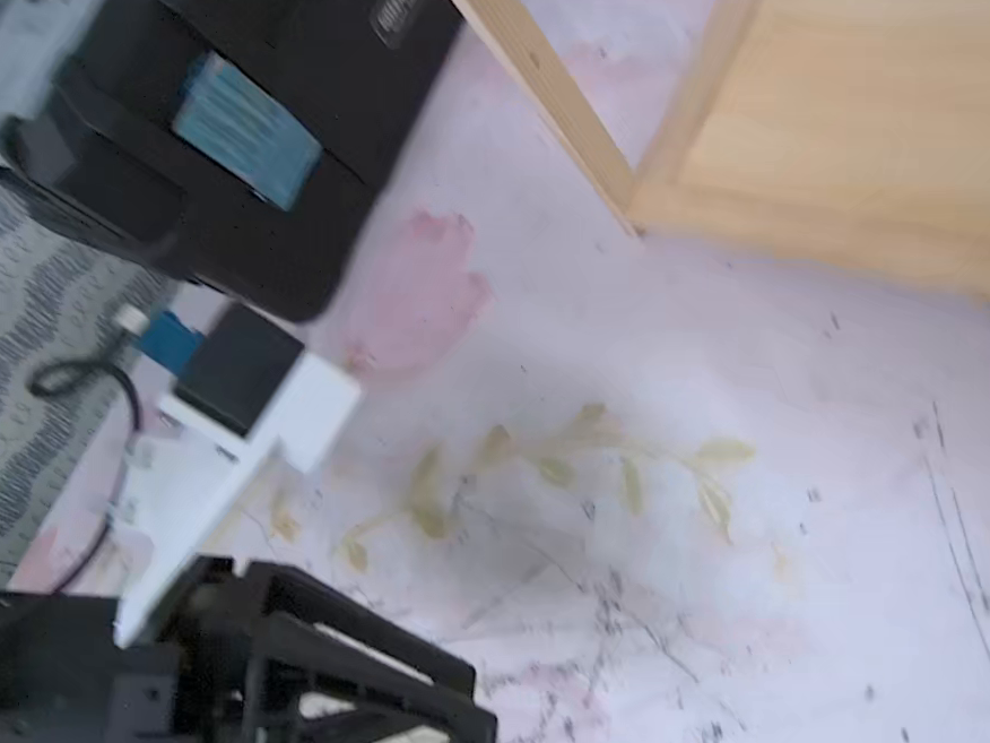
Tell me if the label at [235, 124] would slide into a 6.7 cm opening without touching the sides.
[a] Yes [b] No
a
